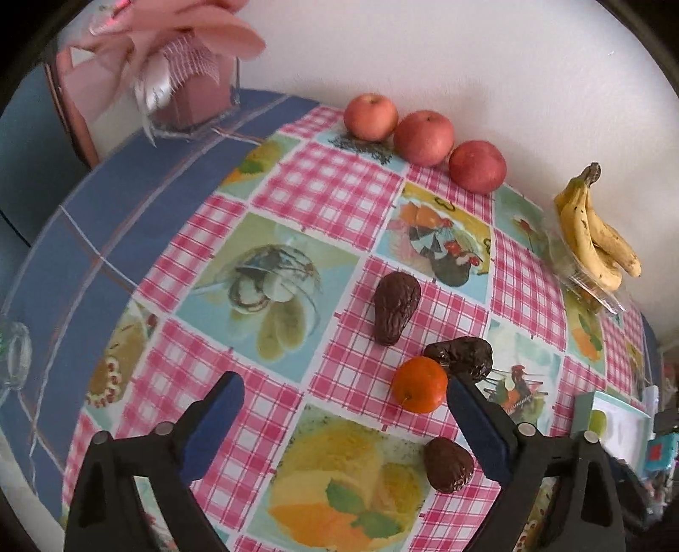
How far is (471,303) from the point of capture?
215 millimetres

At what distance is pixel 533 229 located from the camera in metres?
0.292

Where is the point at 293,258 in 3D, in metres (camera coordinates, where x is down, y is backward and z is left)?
(-0.033, -0.209, 0.041)

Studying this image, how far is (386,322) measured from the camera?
17.9cm

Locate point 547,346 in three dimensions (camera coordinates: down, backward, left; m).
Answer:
(0.050, -0.209, -0.215)

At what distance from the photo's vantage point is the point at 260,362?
0.567 feet

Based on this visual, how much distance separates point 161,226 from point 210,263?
0.081 m

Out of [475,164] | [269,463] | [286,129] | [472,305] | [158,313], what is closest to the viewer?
[269,463]

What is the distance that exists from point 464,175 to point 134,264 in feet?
1.221

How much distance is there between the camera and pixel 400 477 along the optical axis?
152 mm

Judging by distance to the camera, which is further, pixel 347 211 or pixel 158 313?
pixel 347 211

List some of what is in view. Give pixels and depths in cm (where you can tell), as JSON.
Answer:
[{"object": "glass", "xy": [15, 356]}, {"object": "clear case", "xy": [186, 85]}, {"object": "orange", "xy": [419, 384], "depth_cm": 15.1}]

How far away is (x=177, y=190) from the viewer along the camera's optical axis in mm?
224

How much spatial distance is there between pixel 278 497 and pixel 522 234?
1.269 ft

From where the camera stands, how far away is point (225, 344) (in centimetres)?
17.3

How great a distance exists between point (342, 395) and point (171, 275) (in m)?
0.171

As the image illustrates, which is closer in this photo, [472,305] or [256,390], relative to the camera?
[256,390]

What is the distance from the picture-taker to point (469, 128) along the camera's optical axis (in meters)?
0.288
